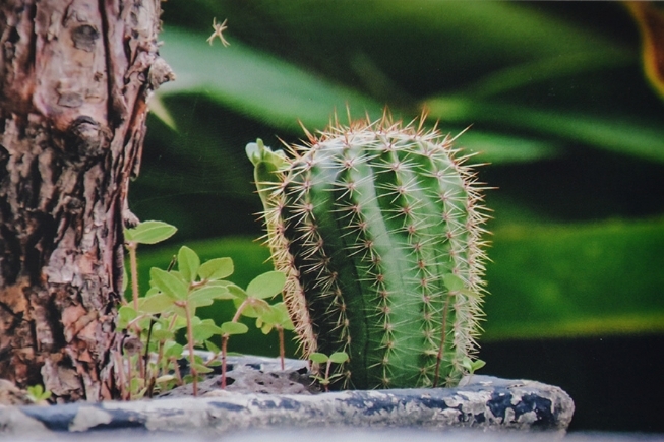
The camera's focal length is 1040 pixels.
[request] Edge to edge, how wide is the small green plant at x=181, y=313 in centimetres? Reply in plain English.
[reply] The real width of the small green plant at x=181, y=313 is roughly 7.1 cm.
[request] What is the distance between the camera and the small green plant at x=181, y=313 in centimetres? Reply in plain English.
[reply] The camera is separated from the small green plant at x=181, y=313 by 39.6 cm.
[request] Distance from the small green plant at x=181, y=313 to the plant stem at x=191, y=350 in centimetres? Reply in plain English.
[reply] The distance of the plant stem at x=191, y=350 from the small green plant at x=181, y=313 is about 1.4 cm.
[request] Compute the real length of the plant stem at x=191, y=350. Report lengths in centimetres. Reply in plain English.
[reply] The longest measurement of the plant stem at x=191, y=350 is around 3.6 cm.
